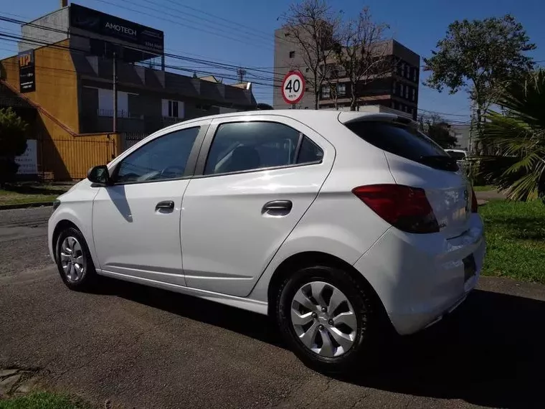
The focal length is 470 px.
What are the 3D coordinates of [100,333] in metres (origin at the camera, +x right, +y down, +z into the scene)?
(-1.36, 1.01, 3.71)

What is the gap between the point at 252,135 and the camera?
3559mm

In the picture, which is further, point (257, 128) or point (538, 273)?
point (538, 273)

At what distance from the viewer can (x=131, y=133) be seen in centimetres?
3391

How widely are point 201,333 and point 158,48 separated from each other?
48.4 meters

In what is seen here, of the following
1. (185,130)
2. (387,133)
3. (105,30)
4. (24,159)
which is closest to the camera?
(387,133)

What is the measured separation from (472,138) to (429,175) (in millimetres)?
5468

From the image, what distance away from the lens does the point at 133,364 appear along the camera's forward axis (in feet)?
10.5

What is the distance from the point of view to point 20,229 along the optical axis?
8.86 metres

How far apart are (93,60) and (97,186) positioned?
99.3ft

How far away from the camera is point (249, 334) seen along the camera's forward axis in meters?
3.72

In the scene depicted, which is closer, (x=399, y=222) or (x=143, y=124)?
(x=399, y=222)

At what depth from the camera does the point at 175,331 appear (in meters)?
3.75

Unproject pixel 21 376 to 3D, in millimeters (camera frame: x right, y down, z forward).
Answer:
(-1622, 1108, 3037)

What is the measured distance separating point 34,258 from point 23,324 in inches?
103

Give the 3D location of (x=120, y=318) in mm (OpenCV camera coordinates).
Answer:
(-1294, 976, 4016)

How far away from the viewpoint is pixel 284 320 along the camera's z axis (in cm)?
316

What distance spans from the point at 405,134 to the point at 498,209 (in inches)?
364

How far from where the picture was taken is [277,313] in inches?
127

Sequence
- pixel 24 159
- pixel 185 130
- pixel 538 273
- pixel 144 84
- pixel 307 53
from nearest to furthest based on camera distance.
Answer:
pixel 185 130
pixel 538 273
pixel 307 53
pixel 24 159
pixel 144 84

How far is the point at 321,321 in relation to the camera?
2986mm

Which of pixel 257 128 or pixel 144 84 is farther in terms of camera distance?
pixel 144 84

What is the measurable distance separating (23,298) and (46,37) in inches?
1636
